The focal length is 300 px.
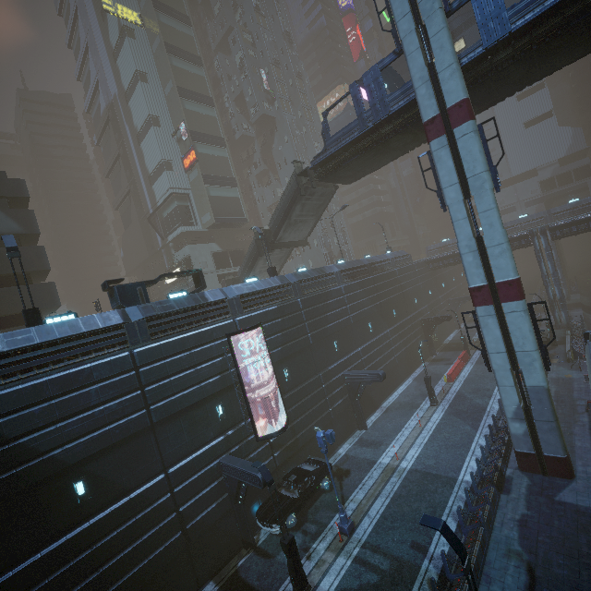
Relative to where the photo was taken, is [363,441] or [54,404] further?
[363,441]

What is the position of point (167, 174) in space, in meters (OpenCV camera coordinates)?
(-16.68, -15.83, 38.53)

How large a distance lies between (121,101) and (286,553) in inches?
2171

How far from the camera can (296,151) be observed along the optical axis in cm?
5000

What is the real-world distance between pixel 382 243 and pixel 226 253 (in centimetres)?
4115

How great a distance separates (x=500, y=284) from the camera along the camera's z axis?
14688 mm

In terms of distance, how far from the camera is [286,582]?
13344 mm

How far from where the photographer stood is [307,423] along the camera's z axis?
20797mm

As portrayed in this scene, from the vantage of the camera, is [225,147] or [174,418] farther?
[225,147]

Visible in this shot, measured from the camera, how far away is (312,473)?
17.5m

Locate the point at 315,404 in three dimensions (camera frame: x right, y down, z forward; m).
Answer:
(1.48, 8.15, 22.00)

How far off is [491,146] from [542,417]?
73227 millimetres

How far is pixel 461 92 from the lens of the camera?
14.2 m

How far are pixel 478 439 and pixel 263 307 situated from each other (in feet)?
54.8

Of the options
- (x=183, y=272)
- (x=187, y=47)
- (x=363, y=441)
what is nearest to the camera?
(x=183, y=272)

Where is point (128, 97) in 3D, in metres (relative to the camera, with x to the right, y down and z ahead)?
(-23.44, -27.86, 41.56)

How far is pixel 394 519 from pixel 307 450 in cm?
704

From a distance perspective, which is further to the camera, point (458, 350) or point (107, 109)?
point (107, 109)

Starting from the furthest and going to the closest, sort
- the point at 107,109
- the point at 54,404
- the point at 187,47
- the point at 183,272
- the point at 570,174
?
1. the point at 570,174
2. the point at 107,109
3. the point at 187,47
4. the point at 183,272
5. the point at 54,404

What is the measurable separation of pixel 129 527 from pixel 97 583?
1830 mm

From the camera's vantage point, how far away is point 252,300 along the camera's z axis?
20344mm

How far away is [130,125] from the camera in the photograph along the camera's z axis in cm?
4222

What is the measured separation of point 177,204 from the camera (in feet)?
129
